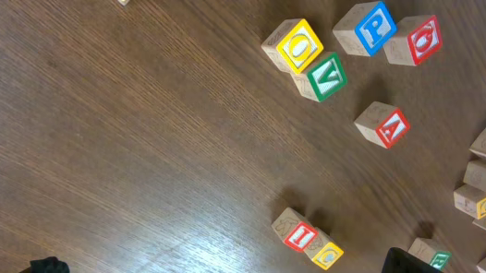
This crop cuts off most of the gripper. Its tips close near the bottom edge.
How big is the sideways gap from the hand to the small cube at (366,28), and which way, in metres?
0.121 metres to the right
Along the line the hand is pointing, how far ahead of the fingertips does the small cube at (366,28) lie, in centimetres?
~19.1 centimetres
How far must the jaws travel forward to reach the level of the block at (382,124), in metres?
~0.198 metres
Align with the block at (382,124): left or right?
Right
